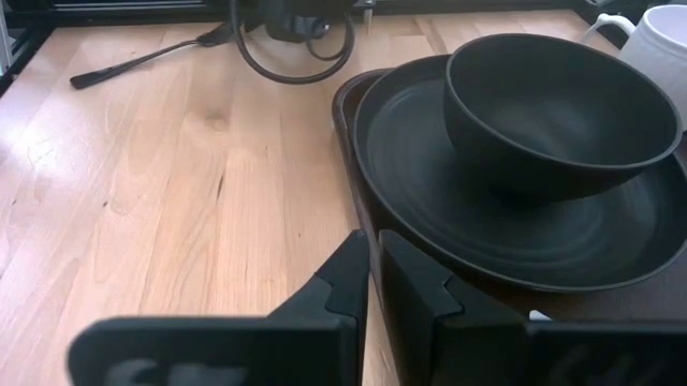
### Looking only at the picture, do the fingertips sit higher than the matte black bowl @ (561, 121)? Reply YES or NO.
NO

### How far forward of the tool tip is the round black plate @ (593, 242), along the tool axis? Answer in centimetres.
12.2 centimetres

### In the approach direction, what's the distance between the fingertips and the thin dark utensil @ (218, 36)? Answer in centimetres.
37.7 centimetres

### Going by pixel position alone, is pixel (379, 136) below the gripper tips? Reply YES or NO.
NO

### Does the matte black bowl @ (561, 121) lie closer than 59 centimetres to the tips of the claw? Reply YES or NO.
YES

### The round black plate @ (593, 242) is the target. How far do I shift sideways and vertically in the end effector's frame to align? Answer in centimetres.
16.5 centimetres right; 6.4 centimetres down

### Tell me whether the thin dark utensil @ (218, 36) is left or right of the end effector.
left

